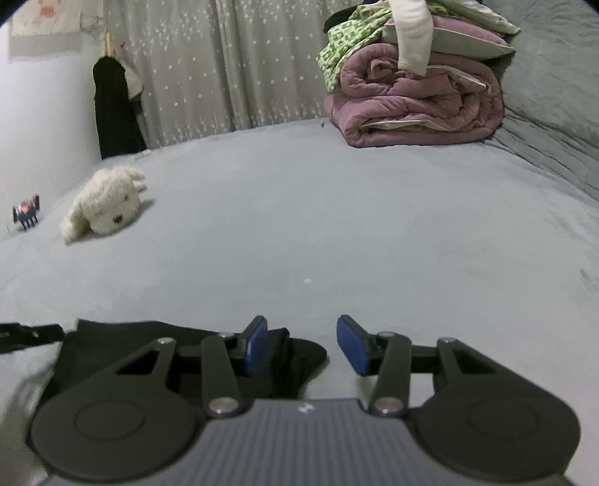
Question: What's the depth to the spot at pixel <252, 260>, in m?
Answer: roughly 0.317 m

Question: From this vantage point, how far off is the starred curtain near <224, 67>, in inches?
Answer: roughly 72.9 in

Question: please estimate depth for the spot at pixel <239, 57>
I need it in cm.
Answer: roughly 180.3 cm

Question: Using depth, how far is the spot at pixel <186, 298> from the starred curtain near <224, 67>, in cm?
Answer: roughly 232.9 cm

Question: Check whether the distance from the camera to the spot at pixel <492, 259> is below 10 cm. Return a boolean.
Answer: false

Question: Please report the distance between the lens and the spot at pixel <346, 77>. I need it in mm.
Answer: roughly 651 mm

